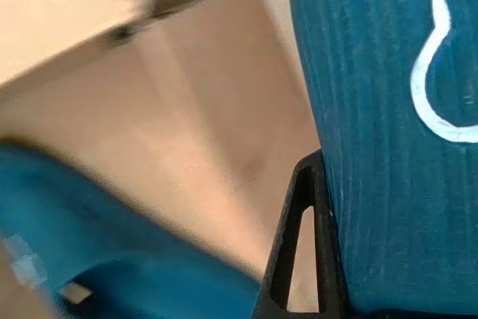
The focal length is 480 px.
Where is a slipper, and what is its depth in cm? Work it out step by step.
Position in the image: (87, 247)
Edges: (66, 317), (131, 209)
Size in the image = √((131 - 66)² + (317 - 209)²) = 126 px
True size ≈ 10.4 cm
Distance = focal length · true size / size in the image = 480 · 10.4 / 126 = 39.6 cm
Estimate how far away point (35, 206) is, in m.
0.38
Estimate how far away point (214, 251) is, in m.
0.41
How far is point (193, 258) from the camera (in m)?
0.40
